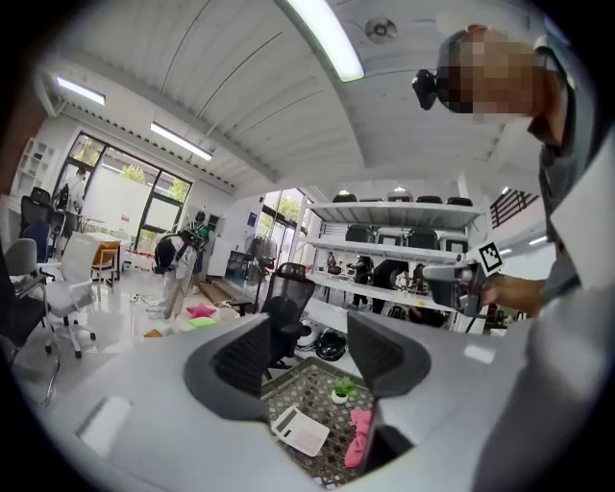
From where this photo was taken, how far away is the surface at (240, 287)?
3.168 meters.
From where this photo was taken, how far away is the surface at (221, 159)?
2.650 meters.
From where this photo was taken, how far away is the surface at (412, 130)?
1.249 meters.
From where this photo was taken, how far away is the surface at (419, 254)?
1.041 meters.
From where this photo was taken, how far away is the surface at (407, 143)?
1.471 meters.
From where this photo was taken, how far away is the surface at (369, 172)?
2.012 meters.
